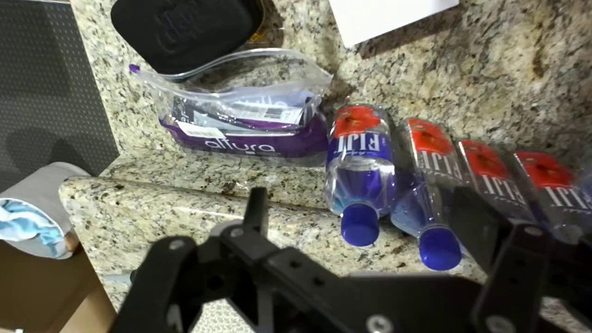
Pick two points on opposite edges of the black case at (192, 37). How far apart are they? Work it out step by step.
True size ≈ 13.0 cm
Edge pixels: (122, 37), (250, 37)
Size in pixels = 250 − 122 = 128 px
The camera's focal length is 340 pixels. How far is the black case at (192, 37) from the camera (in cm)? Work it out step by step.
Depth = focal length × true size ÷ size in pixels = 340 × 13.0 ÷ 128 = 34.5 cm
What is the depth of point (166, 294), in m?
0.086
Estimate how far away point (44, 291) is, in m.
1.354
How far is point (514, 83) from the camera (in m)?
0.355
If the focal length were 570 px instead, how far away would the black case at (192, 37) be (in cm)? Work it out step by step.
Depth = focal length × true size ÷ size in pixels = 570 × 13.0 ÷ 128 = 57.9 cm
